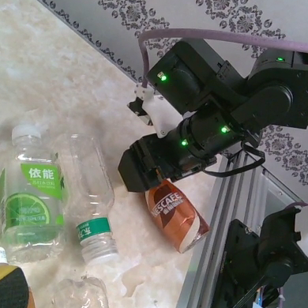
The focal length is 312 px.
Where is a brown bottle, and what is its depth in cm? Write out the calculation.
Location: (177, 216)
Endpoints: (158, 227), (190, 203)
Span in pixels = sqrt((190 - 158)**2 + (227 - 203)**2) = 40 px
Real span ~ 5.8 cm
Depth = focal length * real span / span in pixels = 312 * 5.8 / 40 = 45.2 cm
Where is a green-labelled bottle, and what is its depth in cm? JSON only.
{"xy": [31, 204], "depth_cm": 31.6}
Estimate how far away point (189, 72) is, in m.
0.317
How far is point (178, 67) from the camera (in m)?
0.316
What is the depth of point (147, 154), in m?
0.388
